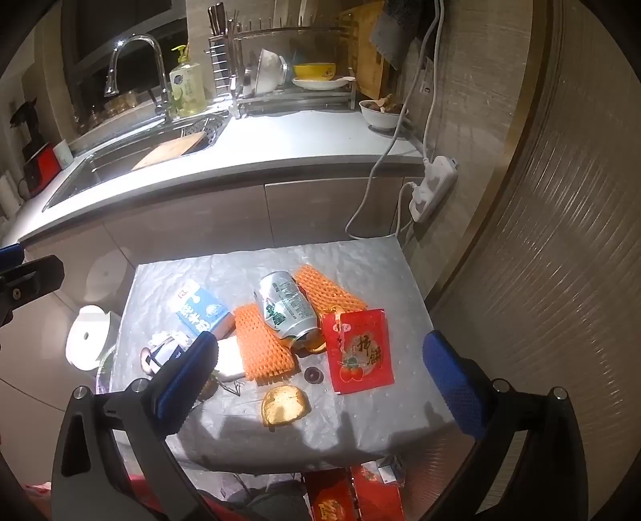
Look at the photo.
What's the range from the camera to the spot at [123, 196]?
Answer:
approx. 0.397 m
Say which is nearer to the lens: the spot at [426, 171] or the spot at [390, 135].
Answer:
the spot at [426, 171]
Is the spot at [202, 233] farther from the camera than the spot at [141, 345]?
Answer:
yes
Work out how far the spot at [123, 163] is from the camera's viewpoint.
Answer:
approx. 0.722 m
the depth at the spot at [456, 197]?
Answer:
approx. 0.394 m
